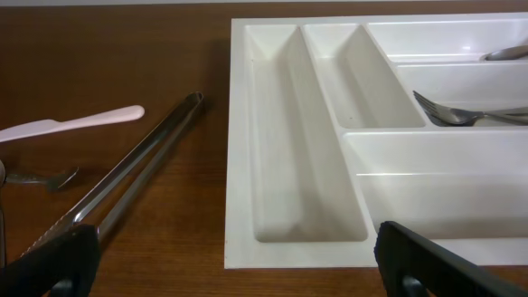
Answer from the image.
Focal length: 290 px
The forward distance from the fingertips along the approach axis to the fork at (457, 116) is 23.0 cm.
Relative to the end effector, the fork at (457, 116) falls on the right.
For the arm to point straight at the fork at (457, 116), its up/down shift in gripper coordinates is 5.2 cm down.
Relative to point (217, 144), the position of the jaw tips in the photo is lower.
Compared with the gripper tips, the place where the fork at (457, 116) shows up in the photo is higher.
